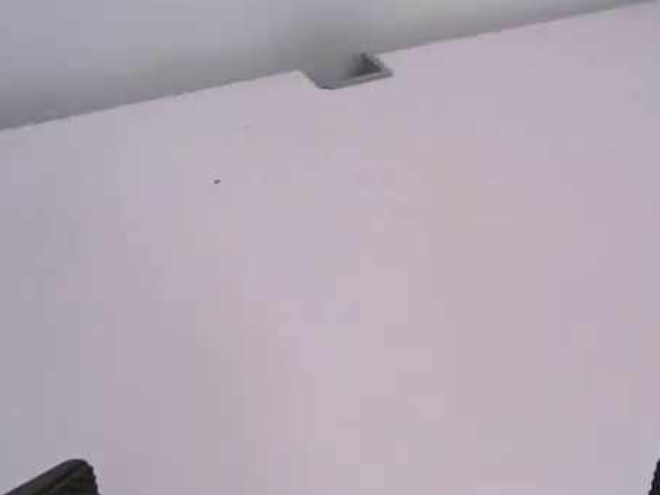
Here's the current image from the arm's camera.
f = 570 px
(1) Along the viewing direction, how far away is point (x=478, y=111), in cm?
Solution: The z-distance from the camera to point (x=478, y=111) is 42.8 centimeters.
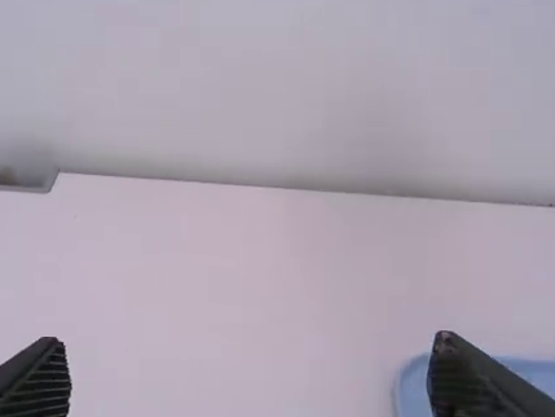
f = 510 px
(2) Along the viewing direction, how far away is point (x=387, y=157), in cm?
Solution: The z-distance from the camera to point (x=387, y=157) is 51.9 centimeters.
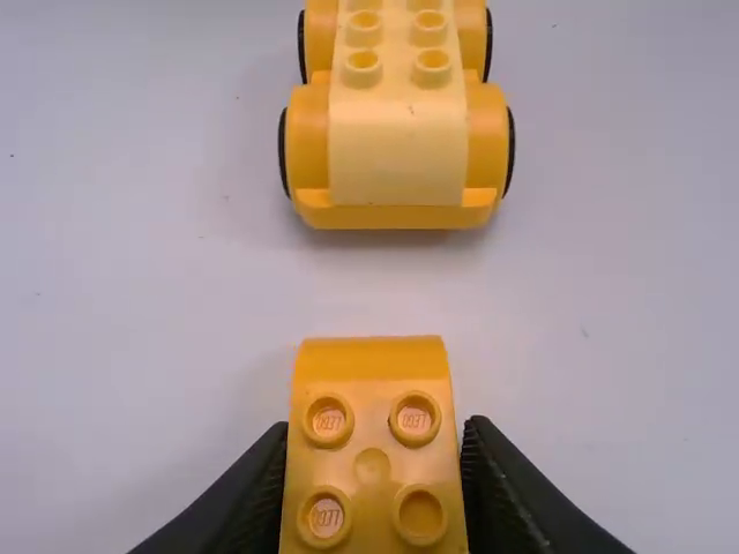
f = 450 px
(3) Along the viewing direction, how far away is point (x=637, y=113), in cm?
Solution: The z-distance from the camera to point (x=637, y=113) is 15.7 centimeters.
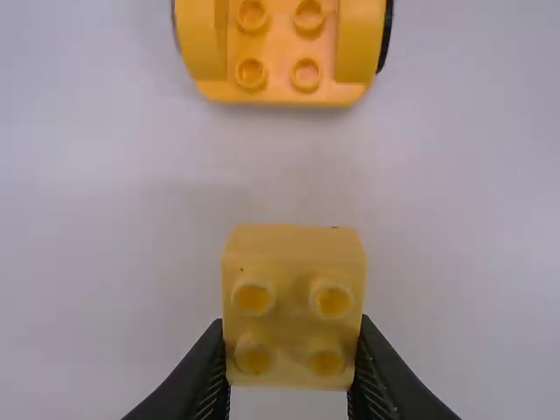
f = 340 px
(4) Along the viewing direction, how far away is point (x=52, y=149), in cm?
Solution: The z-distance from the camera to point (x=52, y=149) is 13.2 centimeters.
